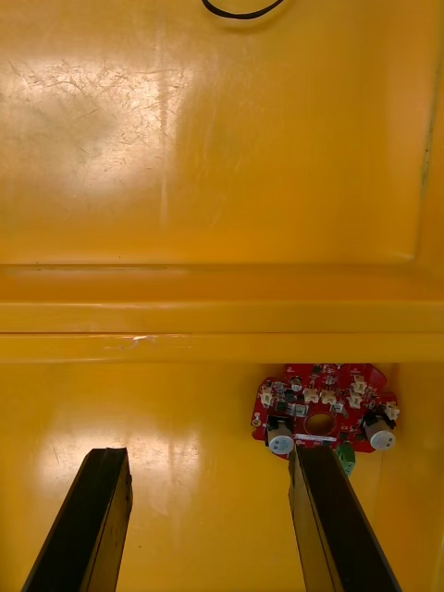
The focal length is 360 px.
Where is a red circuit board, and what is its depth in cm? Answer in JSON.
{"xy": [332, 405], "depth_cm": 23.2}
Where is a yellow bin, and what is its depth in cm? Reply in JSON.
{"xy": [164, 216], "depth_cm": 21.7}
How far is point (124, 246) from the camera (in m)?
0.22
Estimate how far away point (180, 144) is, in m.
0.21
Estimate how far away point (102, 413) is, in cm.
24.7
